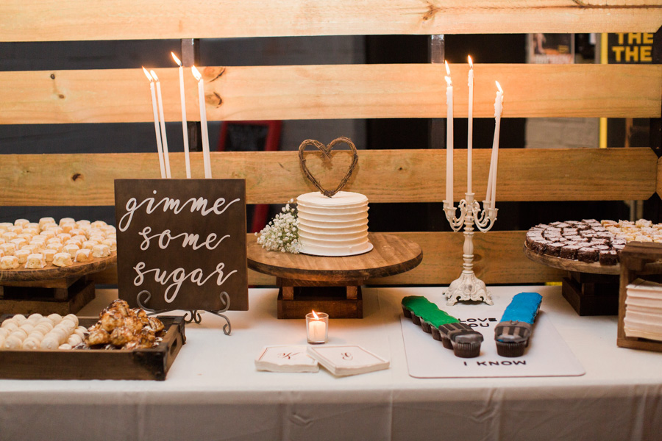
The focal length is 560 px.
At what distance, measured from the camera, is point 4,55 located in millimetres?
2371

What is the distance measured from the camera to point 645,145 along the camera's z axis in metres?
2.47

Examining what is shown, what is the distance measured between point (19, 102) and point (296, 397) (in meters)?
1.74

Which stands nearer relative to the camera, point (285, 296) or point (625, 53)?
point (285, 296)

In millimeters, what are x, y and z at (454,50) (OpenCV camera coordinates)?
(520, -719, 2373)

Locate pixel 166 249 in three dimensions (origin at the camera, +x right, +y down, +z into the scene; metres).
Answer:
(-0.53, 0.09, 1.81)

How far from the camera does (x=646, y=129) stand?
2.41m

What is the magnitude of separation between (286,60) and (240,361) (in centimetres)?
140

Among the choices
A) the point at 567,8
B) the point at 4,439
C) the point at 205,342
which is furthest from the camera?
the point at 567,8

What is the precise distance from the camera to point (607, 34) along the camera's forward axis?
2480mm

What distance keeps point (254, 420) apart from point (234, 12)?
1.56 metres

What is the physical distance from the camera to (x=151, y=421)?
1.45 meters

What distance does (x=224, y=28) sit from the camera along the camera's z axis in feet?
7.30

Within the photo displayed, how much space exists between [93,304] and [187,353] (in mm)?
684

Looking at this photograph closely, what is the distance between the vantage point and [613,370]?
5.03 ft

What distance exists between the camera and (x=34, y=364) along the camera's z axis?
1486mm

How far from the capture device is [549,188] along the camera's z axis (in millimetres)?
2312

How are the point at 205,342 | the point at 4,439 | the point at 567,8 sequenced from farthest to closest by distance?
the point at 567,8 > the point at 205,342 > the point at 4,439

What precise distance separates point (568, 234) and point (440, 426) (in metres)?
0.93

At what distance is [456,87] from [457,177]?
0.36m

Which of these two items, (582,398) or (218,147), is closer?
(582,398)

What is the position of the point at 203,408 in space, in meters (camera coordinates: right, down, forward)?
(-0.33, 0.49, 1.45)

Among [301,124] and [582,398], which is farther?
[301,124]
